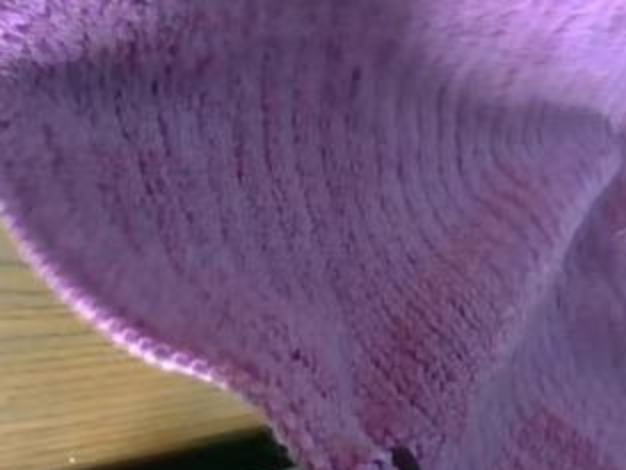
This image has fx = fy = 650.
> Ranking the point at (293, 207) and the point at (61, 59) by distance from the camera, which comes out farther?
The point at (293, 207).
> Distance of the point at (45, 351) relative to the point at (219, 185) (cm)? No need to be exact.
8cm.
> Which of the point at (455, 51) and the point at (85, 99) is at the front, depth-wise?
The point at (85, 99).
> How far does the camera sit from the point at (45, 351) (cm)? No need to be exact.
18cm.
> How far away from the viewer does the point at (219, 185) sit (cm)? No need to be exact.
13cm.
